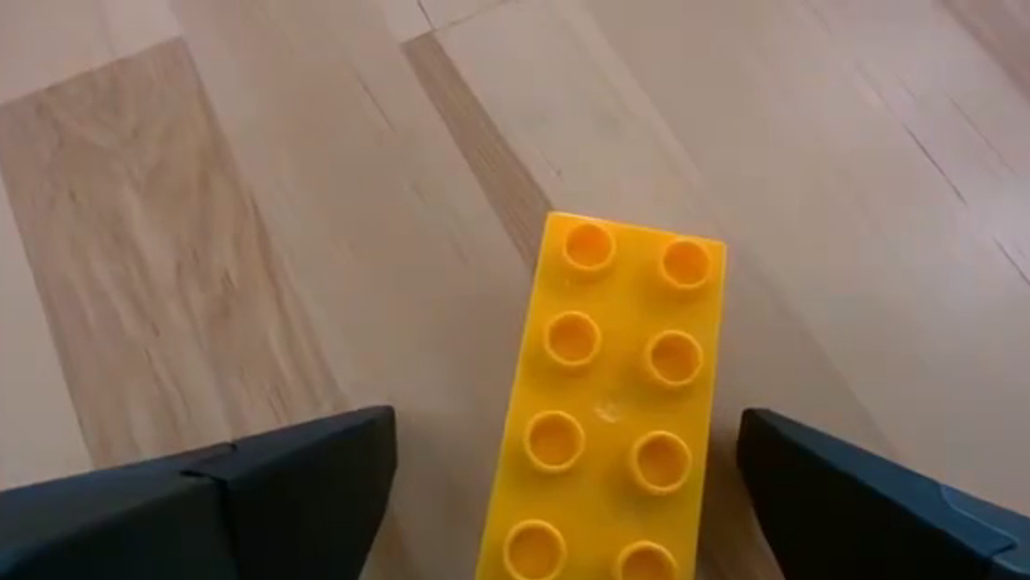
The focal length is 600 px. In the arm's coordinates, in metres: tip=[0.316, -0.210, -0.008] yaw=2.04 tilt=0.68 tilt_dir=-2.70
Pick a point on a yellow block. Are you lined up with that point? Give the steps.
Yellow block: at (615, 432)
Where the gripper would land if it went straight down: (565, 439)
Error right in the image ≈ 0.004 m
Error up in the image ≈ -0.003 m
Image right, in the arm's axes = (cos(yaw), sin(yaw)) = (cos(2.04), sin(2.04)) = (-0.452, 0.892)
Image up, in the arm's axes = (-sin(yaw), cos(yaw)) = (-0.892, -0.452)
Move = error right × image right + error up × image up = 0.004 × (-0.452, 0.892) + (-0.003) × (-0.892, -0.452) = (0.001, 0.005) m
Target = tip + move = (0.316, -0.210) + (0.001, 0.005) = (0.317, -0.205) m
Distance to move = √(0.001² + 0.005²) = 0.005 m
Lined up (within 0.02 m)? 0.005 < 0.02, so yes
